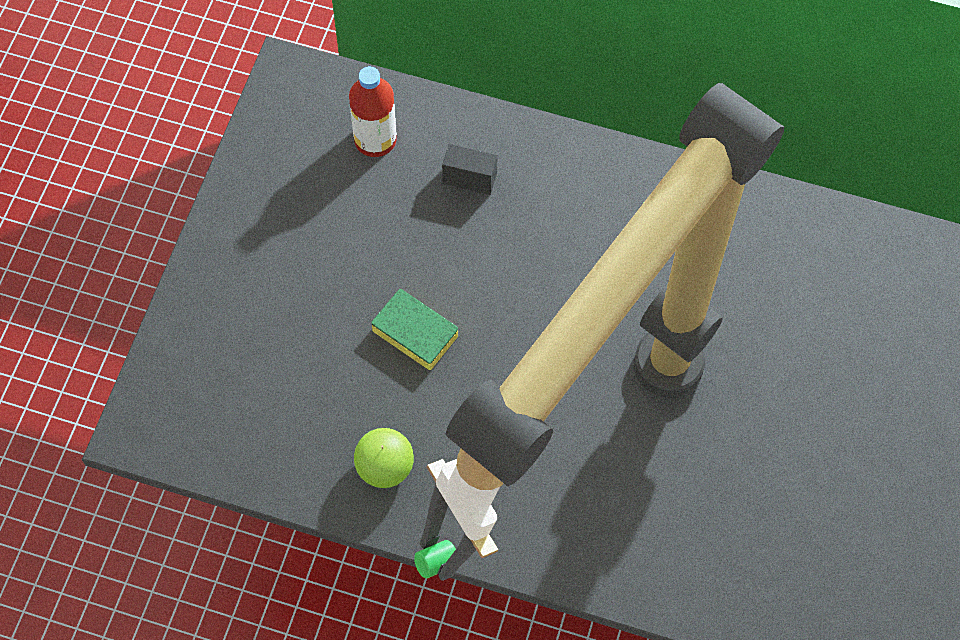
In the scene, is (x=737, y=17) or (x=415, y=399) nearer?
(x=415, y=399)

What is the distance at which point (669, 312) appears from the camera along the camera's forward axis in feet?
7.193

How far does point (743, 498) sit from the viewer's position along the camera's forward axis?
232.7 cm

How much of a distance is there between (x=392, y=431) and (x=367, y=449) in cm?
4.6

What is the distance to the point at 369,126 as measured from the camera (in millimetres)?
2467

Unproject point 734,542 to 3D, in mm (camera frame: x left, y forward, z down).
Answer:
(-355, 2300, 310)

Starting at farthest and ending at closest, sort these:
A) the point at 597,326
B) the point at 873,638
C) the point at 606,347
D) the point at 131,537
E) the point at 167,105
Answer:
1. the point at 167,105
2. the point at 131,537
3. the point at 606,347
4. the point at 873,638
5. the point at 597,326

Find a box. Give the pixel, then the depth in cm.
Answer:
[469, 169], 247.4 cm

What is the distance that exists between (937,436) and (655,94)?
896 millimetres

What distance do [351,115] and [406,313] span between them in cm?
31.9

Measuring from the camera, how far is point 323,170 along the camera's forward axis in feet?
8.331

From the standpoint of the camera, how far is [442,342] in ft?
7.839

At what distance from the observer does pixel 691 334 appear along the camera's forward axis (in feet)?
7.287

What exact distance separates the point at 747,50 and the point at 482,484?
1263mm

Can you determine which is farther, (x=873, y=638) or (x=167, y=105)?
(x=167, y=105)

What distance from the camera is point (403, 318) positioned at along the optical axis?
7.889 feet

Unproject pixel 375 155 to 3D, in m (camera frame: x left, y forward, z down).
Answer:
(0.161, 2.545, -0.254)

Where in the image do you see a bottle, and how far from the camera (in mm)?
(372, 114), 2436 mm

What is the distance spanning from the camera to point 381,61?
10.338 ft
